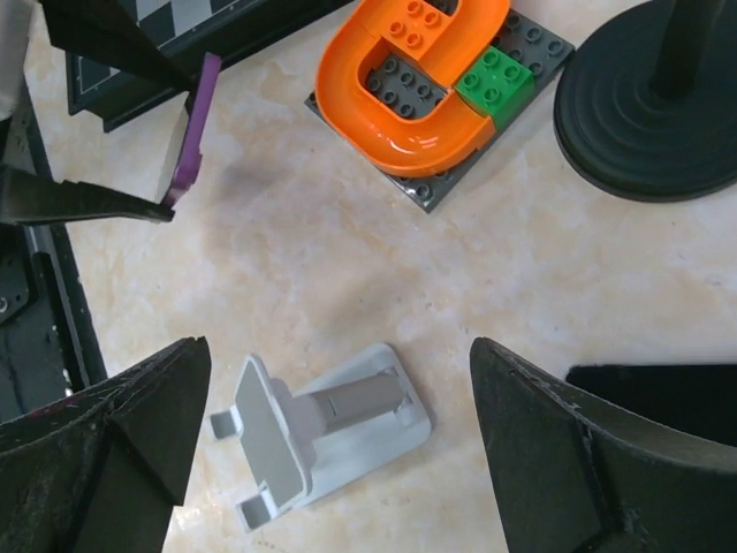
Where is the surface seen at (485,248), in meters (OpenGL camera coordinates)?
(0.070, 0.017, -0.302)

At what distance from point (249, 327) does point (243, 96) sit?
18.6 centimetres

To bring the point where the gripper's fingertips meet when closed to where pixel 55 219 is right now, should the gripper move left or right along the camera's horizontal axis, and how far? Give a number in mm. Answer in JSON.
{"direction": "left", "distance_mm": 128}

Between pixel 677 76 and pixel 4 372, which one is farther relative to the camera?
pixel 4 372

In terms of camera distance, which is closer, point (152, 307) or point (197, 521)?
point (197, 521)

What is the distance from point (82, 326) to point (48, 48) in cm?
30.6

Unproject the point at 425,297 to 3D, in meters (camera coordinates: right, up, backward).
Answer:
(0.035, -0.013, -0.311)

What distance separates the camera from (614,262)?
27.5cm

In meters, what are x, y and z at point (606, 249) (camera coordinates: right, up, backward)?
(0.130, 0.015, -0.277)

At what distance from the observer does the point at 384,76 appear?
33.6cm

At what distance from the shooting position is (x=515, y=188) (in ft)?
0.989

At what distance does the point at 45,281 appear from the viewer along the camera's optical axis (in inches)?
17.70

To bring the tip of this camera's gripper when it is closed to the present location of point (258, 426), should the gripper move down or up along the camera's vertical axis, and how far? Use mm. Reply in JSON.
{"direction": "down", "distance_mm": 50}

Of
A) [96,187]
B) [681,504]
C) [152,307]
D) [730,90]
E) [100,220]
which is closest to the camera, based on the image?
[681,504]

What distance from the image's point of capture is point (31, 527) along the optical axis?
0.064 m

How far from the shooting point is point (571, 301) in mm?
279

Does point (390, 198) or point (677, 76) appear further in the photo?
point (390, 198)

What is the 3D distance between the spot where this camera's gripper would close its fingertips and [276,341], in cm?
20.6

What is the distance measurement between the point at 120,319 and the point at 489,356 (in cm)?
36.6

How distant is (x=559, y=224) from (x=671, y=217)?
56 mm

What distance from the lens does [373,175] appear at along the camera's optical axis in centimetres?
33.9

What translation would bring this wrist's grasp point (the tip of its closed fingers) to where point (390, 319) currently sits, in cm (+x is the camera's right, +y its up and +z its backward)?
(2.4, -0.6, -16.9)

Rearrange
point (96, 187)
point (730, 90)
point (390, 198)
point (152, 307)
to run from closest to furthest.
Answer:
point (96, 187)
point (730, 90)
point (390, 198)
point (152, 307)

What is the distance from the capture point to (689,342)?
0.839 feet

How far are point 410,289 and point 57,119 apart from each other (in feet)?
1.357

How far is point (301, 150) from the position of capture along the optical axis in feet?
1.198

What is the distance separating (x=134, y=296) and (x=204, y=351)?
29.9 centimetres
